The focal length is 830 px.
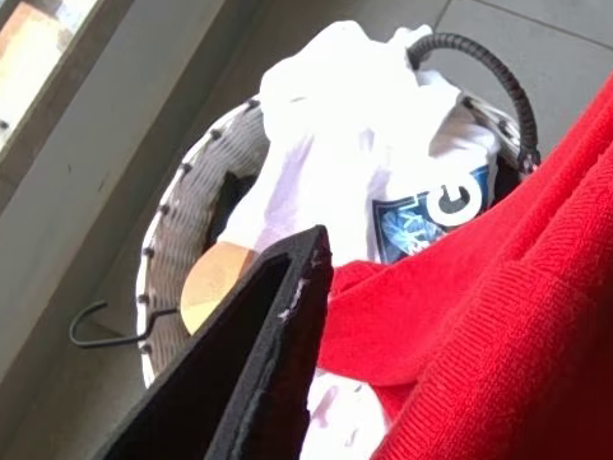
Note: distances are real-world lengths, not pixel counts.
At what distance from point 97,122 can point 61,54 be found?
0.340 ft

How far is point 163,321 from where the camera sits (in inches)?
29.20

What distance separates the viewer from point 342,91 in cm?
73.0

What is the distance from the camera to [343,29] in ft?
2.468

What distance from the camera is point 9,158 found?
907 mm

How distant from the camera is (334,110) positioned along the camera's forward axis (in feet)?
2.398

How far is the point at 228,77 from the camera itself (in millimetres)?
1201

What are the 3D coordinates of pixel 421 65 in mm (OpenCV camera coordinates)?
(102, -144, 734)

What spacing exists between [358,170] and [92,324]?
21.67 inches

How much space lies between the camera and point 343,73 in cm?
73.3

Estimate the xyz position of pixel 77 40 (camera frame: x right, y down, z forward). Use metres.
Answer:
(-0.224, -0.190, 0.928)

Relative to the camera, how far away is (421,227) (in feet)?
2.282

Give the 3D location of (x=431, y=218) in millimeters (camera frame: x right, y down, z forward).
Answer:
(106, -10, 697)

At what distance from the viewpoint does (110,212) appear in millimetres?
1093
